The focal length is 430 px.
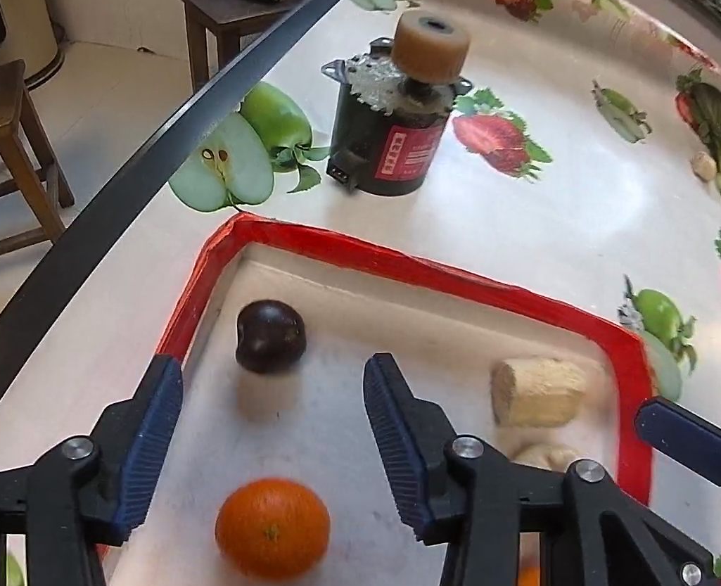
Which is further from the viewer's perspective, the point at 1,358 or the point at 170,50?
the point at 170,50

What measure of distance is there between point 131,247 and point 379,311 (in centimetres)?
10.7

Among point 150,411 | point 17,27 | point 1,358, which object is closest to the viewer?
point 150,411

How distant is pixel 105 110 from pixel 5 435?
4.905 feet

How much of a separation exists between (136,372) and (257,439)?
5.1 centimetres

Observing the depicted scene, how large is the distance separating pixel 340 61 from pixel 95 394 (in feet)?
0.598

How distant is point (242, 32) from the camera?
0.811 meters

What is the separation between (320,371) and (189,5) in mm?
1037

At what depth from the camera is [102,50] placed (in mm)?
1376

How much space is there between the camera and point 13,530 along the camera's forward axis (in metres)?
0.055

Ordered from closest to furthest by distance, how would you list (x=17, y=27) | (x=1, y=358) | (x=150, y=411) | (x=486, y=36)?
(x=150, y=411), (x=1, y=358), (x=486, y=36), (x=17, y=27)

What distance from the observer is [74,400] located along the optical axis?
12.6cm

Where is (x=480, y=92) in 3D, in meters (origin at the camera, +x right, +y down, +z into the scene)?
(0.098, -0.148, 0.298)

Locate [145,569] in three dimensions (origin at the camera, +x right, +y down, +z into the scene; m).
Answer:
(-0.069, 0.102, 0.118)

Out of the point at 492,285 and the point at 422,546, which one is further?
the point at 492,285

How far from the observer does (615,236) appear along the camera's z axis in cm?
25.3

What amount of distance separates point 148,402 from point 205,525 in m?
0.072

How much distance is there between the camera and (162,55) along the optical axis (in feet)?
4.571

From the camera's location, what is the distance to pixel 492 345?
0.190 m

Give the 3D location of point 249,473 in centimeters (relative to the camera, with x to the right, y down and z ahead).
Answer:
(-3.8, 6.7, 14.5)

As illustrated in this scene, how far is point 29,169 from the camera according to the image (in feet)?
2.113

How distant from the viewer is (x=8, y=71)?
60.3cm

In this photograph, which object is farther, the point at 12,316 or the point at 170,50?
the point at 170,50
